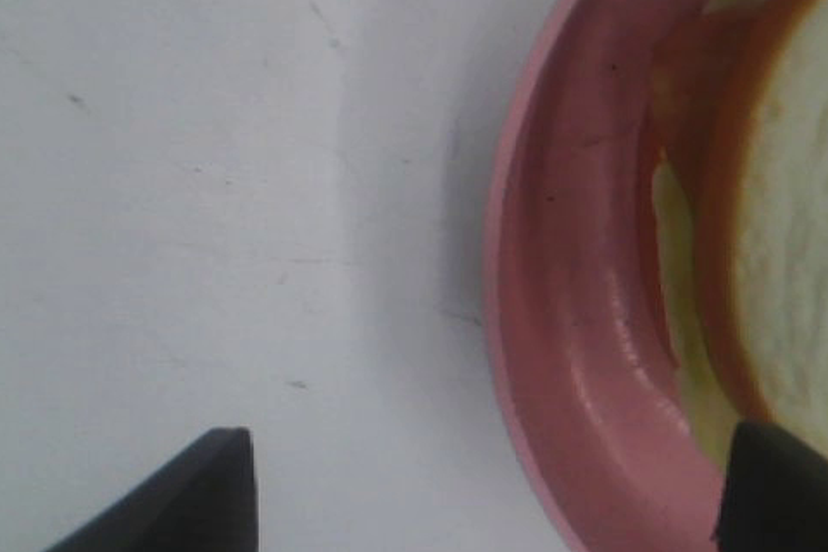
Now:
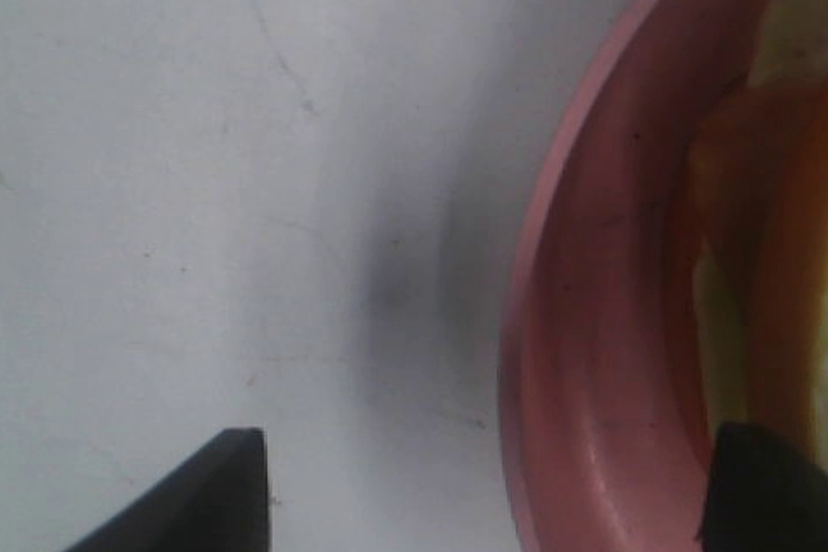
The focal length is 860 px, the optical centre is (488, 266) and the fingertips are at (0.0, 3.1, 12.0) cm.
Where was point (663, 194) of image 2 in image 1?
[639, 120]
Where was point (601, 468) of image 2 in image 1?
[578, 360]
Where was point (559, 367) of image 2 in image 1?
[543, 271]
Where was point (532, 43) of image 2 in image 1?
out of view
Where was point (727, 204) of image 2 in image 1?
[675, 113]
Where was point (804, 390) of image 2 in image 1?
[728, 260]
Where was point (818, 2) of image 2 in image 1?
out of view
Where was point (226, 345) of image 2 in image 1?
[261, 248]
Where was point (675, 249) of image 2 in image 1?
[643, 163]
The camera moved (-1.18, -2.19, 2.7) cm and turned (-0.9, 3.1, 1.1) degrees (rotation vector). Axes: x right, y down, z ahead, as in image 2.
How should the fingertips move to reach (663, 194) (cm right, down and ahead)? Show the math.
Same point in image 1: (639, 120)
Lens distortion: small
With the camera's turn undone = (639, 120) rotated by (0.9, -3.1, -1.1) degrees = (589, 105)
Disparity in y = 105 - 194 = -89 px
Pixels from centre = 105 - 266 = -161 px
Depth = (focal length * move down - pixels from centre * move ahead) / disparity = (860 * (-2.19) - (-161) * 2.7) / (-89) = (-1883.4 - (-434.7)) / (-89) = -1448.7 / (-89) = 16.3 cm
Right of the camera = (x - centre x) * depth / focal length = (663 - 488) * 16.3 / 860 = 3.3 cm
Down from the camera = (y - centre y) * depth / focal length = (194 - 266) * 16.3 / 860 = -1.4 cm
Offset = (right, down, depth) - fingertips = (3.3, -1.4, 16.3) - (0.0, 3.1, 12.0) = (3.3, -4.5, 4.3) cm
Would closing now pinch that exact spot? no
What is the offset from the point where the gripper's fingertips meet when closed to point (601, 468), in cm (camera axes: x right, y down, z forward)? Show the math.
Same point in image 1: (578, 360)
Lens distortion: small
With the camera's turn undone = (578, 360) rotated by (0.9, -3.1, -1.1) degrees = (533, 345)
Disparity in y = 345 - 468 = -123 px
Pixels from centre = 345 - 266 = 79 px
Depth = (focal length * move down - pixels from centre * move ahead) / disparity = (860 * (-2.19) - 79 * 2.7) / (-123) = (-1883.4 - 213.3) / (-123) = -2096.7 / (-123) = 17.0 cm
Right of the camera = (x - centre x) * depth / focal length = (601 - 488) * 17.0 / 860 = 2.2 cm
Down from the camera = (y - centre y) * depth / focal length = (468 - 266) * 17.0 / 860 = 4.0 cm
Offset = (right, down, depth) - fingertips = (2.2, 4.0, 17.0) - (0.0, 3.1, 12.0) = (2.2, 0.9, 5.0) cm
Would closing now pinch that exact spot? no
